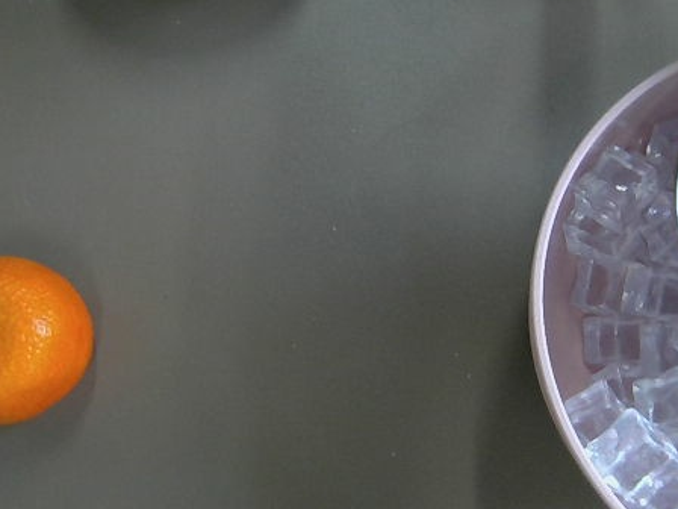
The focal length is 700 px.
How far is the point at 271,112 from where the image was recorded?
1.180 ft

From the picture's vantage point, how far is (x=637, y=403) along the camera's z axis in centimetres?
27.1

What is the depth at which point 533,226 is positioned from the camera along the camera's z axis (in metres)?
0.34

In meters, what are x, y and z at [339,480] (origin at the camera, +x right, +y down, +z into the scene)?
(0.000, 0.103, 0.318)

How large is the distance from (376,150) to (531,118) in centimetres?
8.0

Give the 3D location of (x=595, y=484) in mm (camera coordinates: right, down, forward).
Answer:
(80, 72, 220)

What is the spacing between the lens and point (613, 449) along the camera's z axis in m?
0.25

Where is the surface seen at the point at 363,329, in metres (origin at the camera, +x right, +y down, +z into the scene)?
(0.012, 0.036, 0.333)

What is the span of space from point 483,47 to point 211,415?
229 mm

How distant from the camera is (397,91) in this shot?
14.15 inches

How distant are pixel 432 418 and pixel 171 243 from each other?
152mm

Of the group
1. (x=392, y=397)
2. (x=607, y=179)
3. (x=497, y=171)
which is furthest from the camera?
(x=497, y=171)

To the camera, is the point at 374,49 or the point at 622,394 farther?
the point at 374,49

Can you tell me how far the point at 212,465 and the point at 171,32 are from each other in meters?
0.22

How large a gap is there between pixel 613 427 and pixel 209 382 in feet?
0.58

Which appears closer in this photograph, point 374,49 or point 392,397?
point 392,397

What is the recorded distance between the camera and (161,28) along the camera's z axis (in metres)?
0.37

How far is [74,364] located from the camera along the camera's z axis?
0.31 meters

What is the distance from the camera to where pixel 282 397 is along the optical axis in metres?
0.33

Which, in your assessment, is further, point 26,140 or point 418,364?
point 26,140

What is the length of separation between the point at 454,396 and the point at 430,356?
0.02 meters

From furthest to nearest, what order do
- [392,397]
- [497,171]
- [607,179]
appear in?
[497,171]
[392,397]
[607,179]

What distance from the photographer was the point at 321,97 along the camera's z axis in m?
0.36
